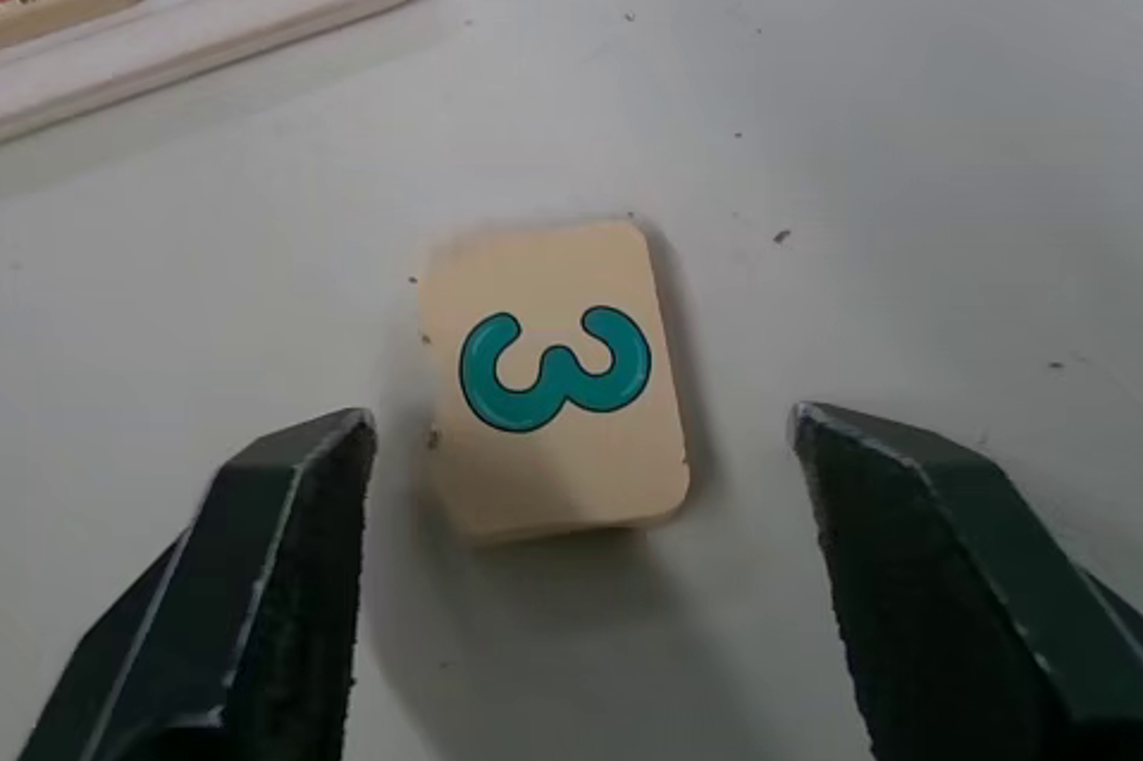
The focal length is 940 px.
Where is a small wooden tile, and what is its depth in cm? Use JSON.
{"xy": [554, 437], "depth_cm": 10.2}
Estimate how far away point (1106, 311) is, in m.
0.105
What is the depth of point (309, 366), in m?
0.110
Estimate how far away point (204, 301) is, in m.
0.116
